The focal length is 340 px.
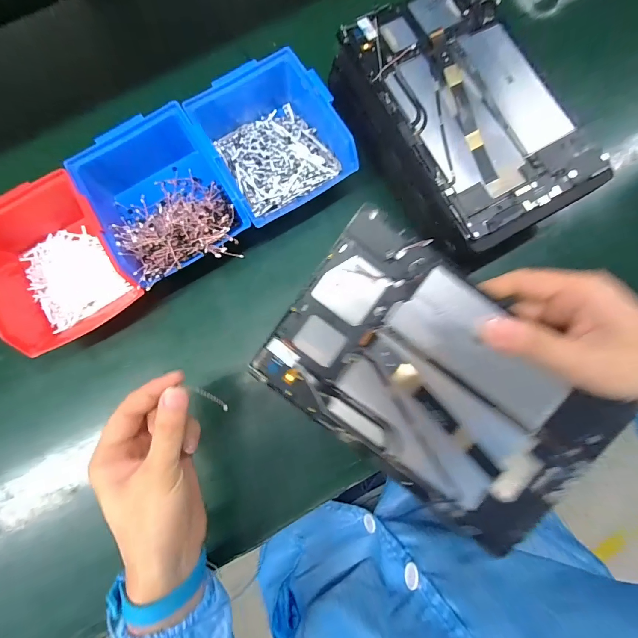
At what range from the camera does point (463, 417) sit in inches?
9.91

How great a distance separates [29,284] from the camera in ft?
1.152

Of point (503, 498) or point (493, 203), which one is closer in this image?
point (503, 498)

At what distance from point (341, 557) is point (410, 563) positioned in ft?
0.435

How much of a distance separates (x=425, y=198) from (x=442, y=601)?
33.6cm

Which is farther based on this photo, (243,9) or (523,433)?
(243,9)

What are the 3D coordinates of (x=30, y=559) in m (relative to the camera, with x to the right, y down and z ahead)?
(-0.278, 0.232, 0.328)

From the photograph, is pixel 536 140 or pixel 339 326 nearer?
pixel 339 326

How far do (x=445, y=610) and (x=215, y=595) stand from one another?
180 millimetres

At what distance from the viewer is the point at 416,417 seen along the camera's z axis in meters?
0.251

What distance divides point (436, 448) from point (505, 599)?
0.133 meters

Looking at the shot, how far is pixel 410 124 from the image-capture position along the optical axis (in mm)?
307

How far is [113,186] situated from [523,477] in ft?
1.517

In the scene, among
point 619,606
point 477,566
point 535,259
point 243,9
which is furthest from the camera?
point 243,9

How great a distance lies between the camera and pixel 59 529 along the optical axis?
33.9 cm

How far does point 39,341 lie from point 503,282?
1.327 feet

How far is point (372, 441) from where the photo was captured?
0.258 m

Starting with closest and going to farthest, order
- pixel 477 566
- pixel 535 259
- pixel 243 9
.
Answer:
pixel 477 566 < pixel 535 259 < pixel 243 9

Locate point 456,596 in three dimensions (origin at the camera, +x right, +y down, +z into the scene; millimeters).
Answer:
(107, 217, 267)

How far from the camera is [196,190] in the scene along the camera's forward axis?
36.8cm

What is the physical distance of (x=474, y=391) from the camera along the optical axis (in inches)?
9.79

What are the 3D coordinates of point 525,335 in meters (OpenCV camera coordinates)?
(0.139, 0.011, 0.228)

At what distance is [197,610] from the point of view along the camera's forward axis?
257 mm
